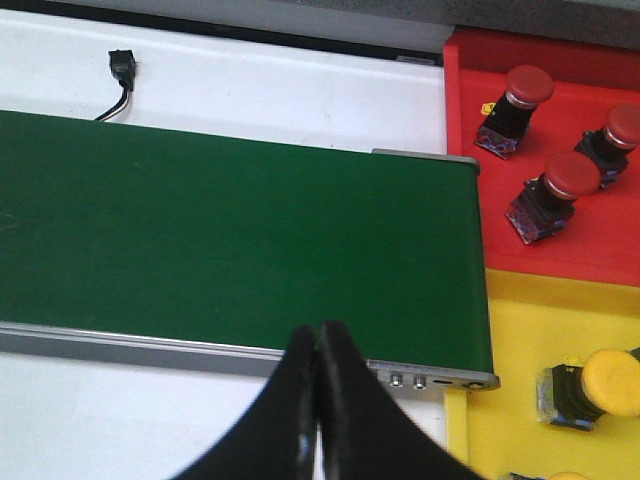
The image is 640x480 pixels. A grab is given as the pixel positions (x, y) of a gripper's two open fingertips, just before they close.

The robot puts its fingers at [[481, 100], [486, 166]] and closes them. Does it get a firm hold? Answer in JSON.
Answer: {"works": false, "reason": "slips"}

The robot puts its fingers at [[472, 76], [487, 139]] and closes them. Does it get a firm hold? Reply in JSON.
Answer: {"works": false, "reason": "slips"}

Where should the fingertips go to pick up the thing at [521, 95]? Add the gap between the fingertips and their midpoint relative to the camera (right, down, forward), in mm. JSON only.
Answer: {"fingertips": [[482, 93], [548, 124]], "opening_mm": 59, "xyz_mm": [164, -99, 410]}

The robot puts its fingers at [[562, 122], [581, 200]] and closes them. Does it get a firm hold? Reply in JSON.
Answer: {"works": false, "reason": "finger_hits_object"}

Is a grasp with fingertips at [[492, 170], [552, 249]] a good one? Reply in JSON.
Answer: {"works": false, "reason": "slips"}

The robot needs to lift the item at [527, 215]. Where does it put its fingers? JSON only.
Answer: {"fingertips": [[519, 171], [588, 220]]}

